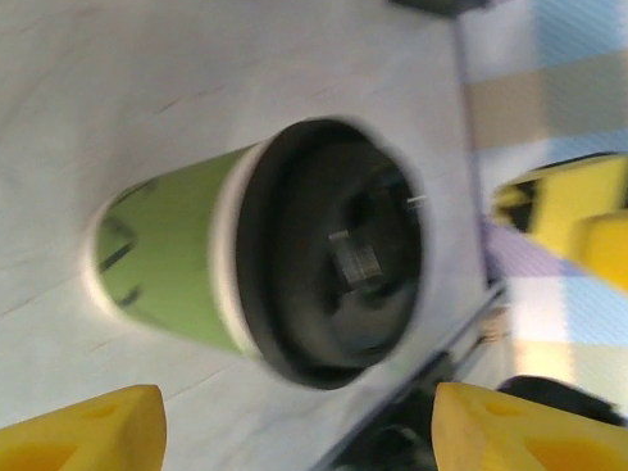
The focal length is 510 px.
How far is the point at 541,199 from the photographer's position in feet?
0.74

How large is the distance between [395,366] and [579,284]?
1.102 feet

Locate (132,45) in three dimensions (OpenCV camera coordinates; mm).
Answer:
(-87, -91, 236)

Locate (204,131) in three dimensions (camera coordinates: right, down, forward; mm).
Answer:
(-60, -57, 271)

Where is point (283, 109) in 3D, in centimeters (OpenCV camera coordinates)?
(-2.0, -8.3, 32.8)

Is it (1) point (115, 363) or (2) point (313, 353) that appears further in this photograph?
(1) point (115, 363)

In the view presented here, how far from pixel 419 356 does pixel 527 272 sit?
27.5 centimetres

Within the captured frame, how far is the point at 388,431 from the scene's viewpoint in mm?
401

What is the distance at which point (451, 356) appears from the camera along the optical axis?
528 mm

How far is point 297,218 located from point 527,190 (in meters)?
0.13

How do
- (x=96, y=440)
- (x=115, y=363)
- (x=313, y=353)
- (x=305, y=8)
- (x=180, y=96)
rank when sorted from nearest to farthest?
(x=96, y=440) < (x=313, y=353) < (x=115, y=363) < (x=180, y=96) < (x=305, y=8)

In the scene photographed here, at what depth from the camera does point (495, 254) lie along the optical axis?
69.3cm

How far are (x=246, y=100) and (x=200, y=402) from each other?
0.17 metres

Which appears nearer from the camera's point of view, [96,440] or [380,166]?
[96,440]

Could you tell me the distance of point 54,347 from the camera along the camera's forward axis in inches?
7.89

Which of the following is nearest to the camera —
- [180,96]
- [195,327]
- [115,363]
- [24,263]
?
[195,327]

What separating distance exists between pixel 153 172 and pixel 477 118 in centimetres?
53.4

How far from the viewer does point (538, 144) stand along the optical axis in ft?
2.08

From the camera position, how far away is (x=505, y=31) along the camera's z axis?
0.63m

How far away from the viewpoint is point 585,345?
25.77 inches

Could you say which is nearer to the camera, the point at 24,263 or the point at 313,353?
the point at 313,353

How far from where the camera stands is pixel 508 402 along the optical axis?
0.272 ft

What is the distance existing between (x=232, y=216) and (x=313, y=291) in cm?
3.0
